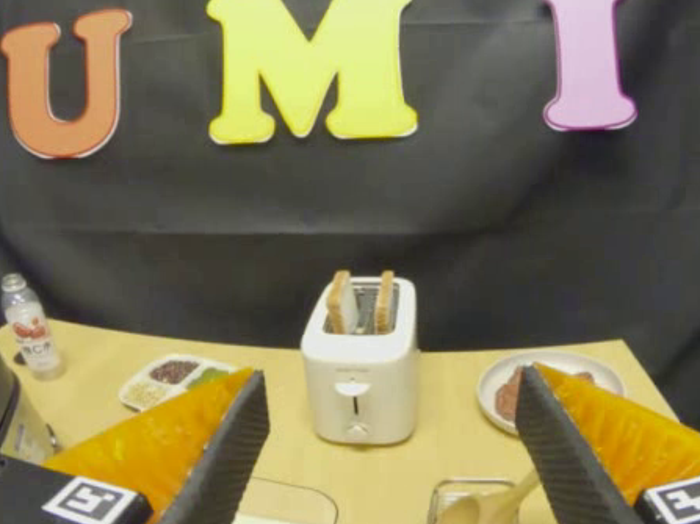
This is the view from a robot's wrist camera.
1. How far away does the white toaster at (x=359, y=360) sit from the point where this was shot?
The camera is 52.3cm from the white toaster at (x=359, y=360).
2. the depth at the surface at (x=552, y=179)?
Estimated at 77.2cm.
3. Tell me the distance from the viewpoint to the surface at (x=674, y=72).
Somewhere near 68.4cm.
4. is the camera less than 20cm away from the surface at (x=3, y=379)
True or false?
False
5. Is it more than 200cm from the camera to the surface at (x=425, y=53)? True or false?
False
